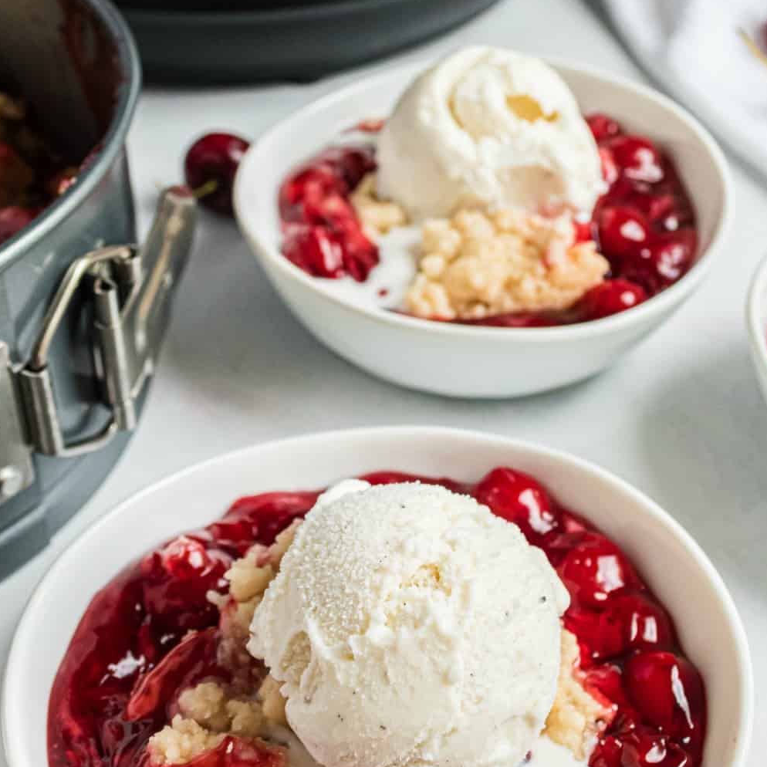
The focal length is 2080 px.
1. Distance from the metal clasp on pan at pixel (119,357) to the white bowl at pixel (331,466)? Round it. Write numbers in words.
Five centimetres
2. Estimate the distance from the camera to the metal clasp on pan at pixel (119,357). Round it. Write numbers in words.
Forty-five centimetres
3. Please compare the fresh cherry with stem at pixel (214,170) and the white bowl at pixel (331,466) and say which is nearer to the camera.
The white bowl
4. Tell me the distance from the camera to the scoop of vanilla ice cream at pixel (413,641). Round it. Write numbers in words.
Thirty-eight centimetres
